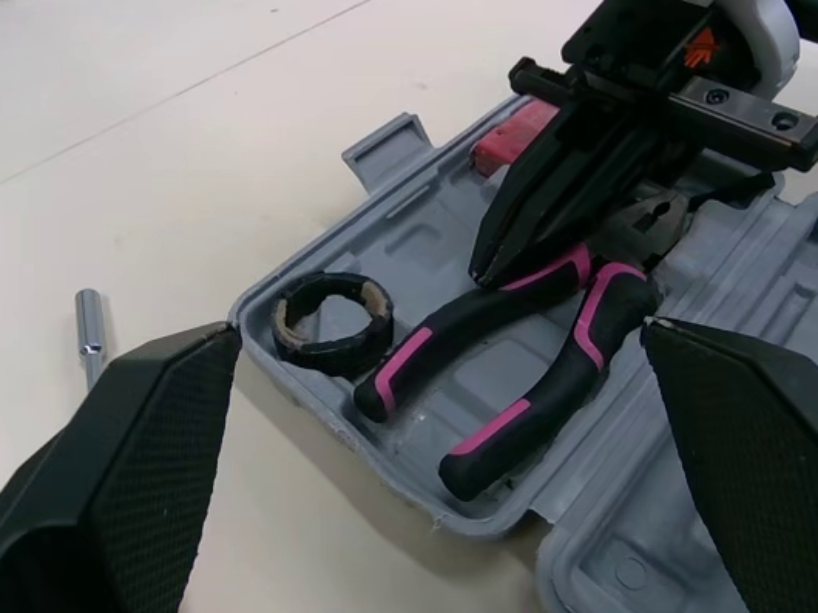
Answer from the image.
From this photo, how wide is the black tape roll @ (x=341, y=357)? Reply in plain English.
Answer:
For the black tape roll @ (x=341, y=357), the width is 42 mm.
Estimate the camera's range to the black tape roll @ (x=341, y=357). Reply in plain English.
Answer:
The distance from the camera to the black tape roll @ (x=341, y=357) is 203 mm.
